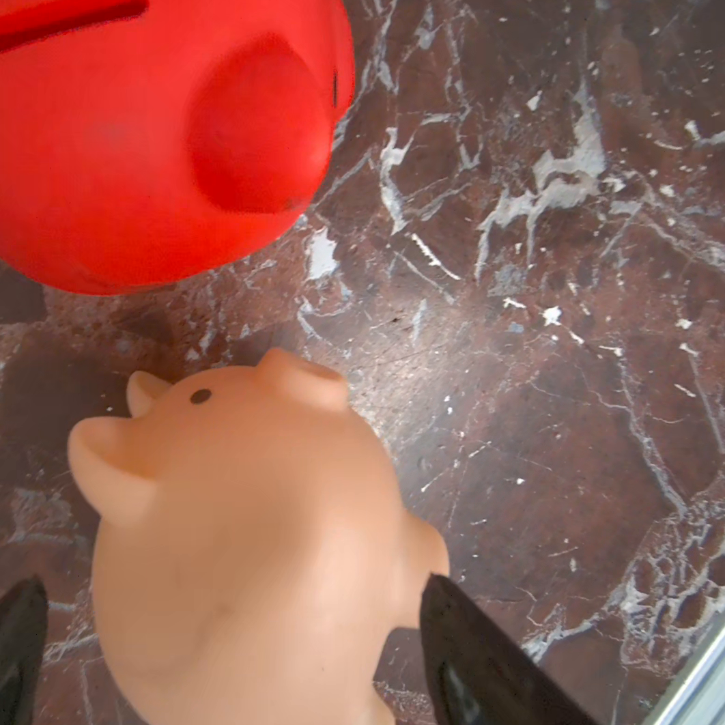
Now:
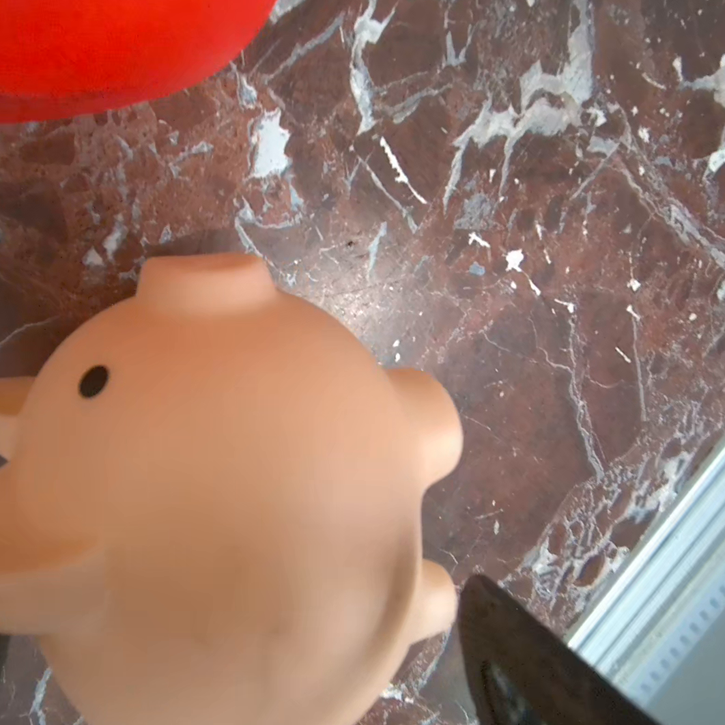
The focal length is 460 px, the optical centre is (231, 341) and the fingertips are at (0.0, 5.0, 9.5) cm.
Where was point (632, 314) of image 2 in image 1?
[688, 351]
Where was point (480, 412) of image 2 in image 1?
[539, 454]
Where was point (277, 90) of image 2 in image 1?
[323, 213]
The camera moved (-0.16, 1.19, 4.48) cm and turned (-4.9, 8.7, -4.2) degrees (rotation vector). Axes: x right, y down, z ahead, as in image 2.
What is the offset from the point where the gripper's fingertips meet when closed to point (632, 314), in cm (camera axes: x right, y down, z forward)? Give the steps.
In image 1: (688, 351)
Lens distortion: small
Corrected for the turn = (688, 351) rotated by (4.9, -8.7, 4.2) degrees = (566, 340)
Parallax in x = 566 - 632 = -66 px
Pixels from centre = 566 - 231 = 335 px
Depth = (focal length × move right - pixels from centre × move ahead) / parallax = (460 × (-0.16) - 335 × 4.48) / (-66) = (-73.6 - 1500.8) / (-66) = -1574.4 / (-66) = 23.9 cm
Right of the camera = (x - centre x) × depth / focal length = (632 - 231) × 23.9 / 460 = 20.8 cm
Down from the camera = (y - centre y) × depth / focal length = (314 - 341) × 23.9 / 460 = -1.4 cm
From the fingertips = (right, down, depth) - fingertips = (20.8, -1.4, 23.9) - (0.0, 5.0, 9.5) = (20.8, -6.4, 14.4) cm
Is that point where the fingertips would close? no
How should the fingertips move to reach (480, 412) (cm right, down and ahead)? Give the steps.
In image 1: (539, 454)
Lens distortion: small
Corrected for the turn = (539, 454) rotated by (4.9, -8.7, 4.2) degrees = (436, 423)
Parallax in x = 436 - 480 = -44 px
Pixels from centre = 436 - 231 = 205 px
Depth = (focal length × move right - pixels from centre × move ahead) / parallax = (460 × (-0.16) - 205 × 4.48) / (-44) = (-73.6 - 918.4) / (-44) = -992 / (-44) = 22.5 cm
Right of the camera ≈ 12.2 cm
Down from the camera ≈ 3.3 cm
From the fingertips = (right, down, depth) - fingertips = (12.2, 3.3, 22.5) - (0.0, 5.0, 9.5) = (12.2, -1.7, 13.0) cm
Is that point where the fingertips would close? no
